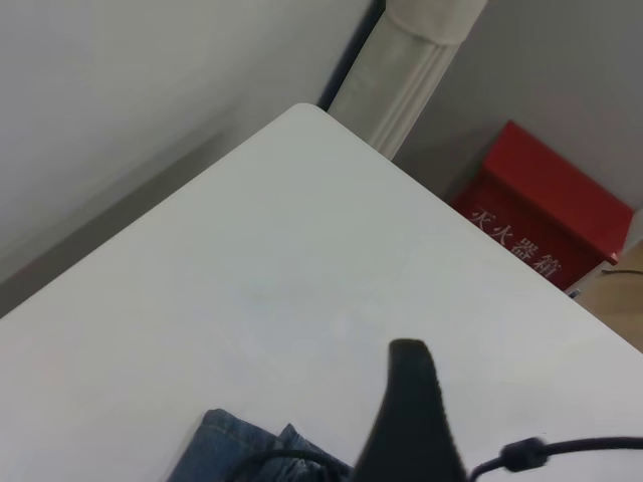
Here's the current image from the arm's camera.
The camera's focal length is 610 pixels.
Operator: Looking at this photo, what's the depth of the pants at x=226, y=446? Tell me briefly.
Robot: It's roughly 0.50 m from the lens.
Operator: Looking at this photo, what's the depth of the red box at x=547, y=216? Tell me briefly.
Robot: It's roughly 1.42 m from the lens.
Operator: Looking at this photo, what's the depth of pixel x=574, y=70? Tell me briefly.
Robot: It's roughly 1.38 m from the lens.
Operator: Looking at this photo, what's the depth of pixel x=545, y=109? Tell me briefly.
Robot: It's roughly 1.47 m from the lens.
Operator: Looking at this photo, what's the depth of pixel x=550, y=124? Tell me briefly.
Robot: It's roughly 1.49 m from the lens.
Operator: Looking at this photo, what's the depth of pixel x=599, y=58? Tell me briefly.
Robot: It's roughly 1.34 m from the lens.
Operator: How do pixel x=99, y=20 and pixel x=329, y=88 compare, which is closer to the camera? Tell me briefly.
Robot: Pixel x=99, y=20, by the look of it.
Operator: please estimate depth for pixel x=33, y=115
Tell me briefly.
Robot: 0.48 m, roughly.
